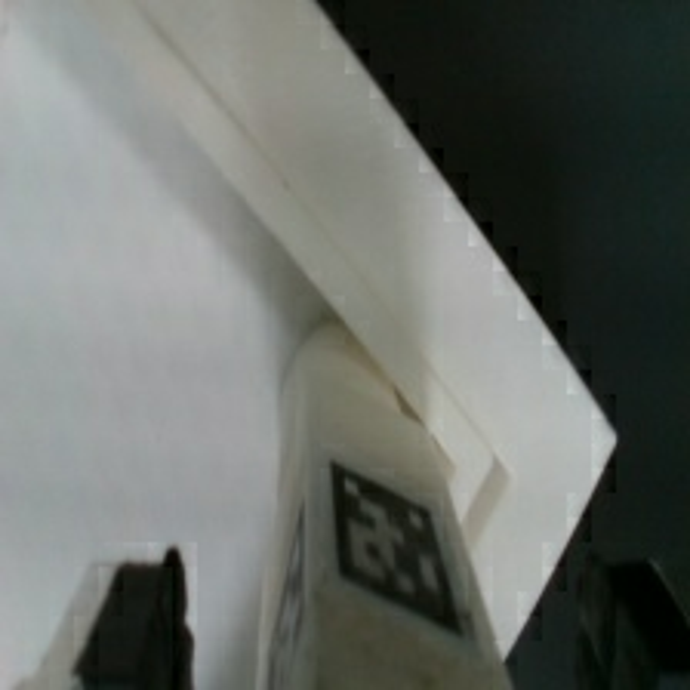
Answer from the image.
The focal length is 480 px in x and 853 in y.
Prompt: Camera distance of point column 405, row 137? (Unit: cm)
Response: 10.3 cm

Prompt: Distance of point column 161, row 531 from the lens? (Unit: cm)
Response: 14.3 cm

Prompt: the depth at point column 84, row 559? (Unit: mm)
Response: 142 mm

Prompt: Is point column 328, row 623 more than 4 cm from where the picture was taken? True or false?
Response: true

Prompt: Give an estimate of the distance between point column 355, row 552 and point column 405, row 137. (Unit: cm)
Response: 5.7 cm

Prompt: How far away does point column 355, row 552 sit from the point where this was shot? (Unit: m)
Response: 0.064 m

